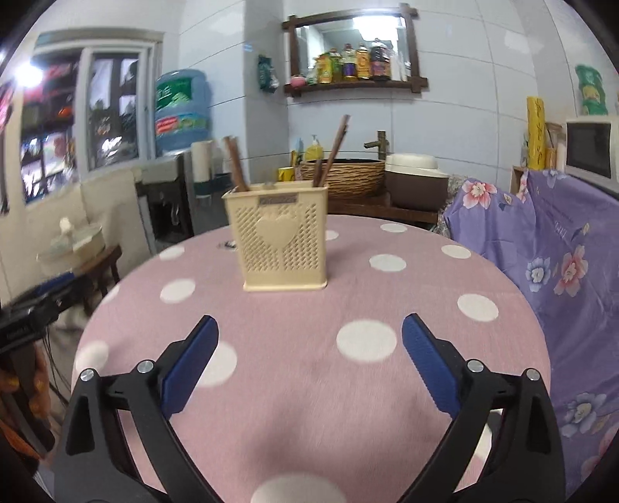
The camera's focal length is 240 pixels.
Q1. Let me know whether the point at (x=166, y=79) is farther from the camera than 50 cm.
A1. Yes

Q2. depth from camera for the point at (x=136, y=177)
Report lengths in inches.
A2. It's about 35.5 in away.

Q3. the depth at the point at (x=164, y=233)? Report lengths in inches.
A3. That's 40.8 in.

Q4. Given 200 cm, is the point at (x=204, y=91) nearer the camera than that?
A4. Yes

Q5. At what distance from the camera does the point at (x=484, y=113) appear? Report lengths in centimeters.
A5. 81.3 cm or so.

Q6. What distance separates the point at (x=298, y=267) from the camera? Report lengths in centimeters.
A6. It's 35.2 cm away.

